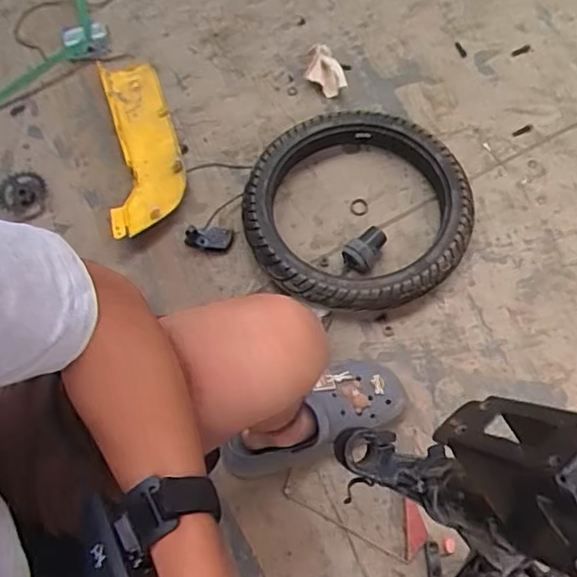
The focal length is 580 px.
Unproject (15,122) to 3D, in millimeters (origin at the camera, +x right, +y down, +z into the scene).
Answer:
(-488, -296, 1042)

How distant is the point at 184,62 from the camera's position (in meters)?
1.057

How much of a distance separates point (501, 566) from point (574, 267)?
0.625 metres

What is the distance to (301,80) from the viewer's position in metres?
1.041

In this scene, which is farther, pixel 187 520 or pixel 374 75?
pixel 374 75

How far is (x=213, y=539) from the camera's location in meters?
0.354

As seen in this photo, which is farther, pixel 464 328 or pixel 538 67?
pixel 538 67

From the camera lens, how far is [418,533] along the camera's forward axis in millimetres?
797

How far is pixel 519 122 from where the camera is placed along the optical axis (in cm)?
104.0

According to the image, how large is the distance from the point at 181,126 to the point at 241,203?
8.09 inches

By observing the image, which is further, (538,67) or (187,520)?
(538,67)

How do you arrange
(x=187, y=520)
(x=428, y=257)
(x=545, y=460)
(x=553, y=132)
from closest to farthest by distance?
(x=545, y=460)
(x=187, y=520)
(x=428, y=257)
(x=553, y=132)

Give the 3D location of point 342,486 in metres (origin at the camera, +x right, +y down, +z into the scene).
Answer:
(0.076, 0.278, 0.815)

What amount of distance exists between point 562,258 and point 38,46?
1008 millimetres

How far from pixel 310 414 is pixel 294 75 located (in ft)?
1.996

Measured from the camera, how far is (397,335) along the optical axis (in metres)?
0.901

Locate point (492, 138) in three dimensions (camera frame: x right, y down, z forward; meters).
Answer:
(0.362, -0.266, 1.033)

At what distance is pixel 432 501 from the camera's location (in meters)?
0.478

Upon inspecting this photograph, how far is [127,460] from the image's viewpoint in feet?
1.243

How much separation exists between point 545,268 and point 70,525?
0.785m

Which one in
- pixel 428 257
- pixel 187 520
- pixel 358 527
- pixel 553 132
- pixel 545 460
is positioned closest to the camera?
pixel 545 460

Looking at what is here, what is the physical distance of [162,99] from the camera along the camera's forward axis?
1.041m

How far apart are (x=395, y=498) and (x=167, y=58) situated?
0.838 m
